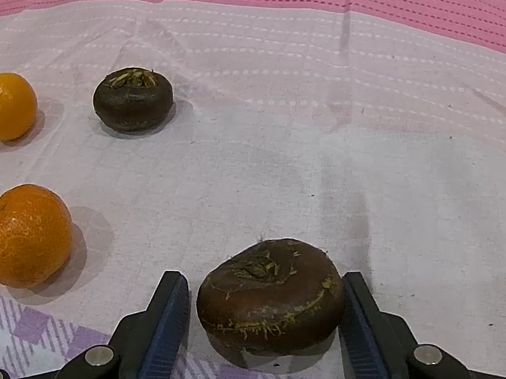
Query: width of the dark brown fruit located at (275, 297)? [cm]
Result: 4.0 centimeters
